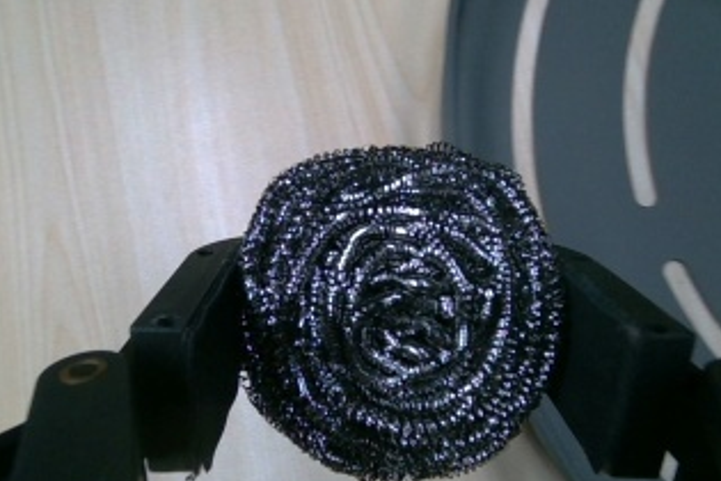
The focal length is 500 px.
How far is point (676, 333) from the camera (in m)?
0.063
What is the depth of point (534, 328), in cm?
7.4
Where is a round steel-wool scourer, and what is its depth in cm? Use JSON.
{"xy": [399, 259], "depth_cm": 7.3}
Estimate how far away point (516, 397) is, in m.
0.072
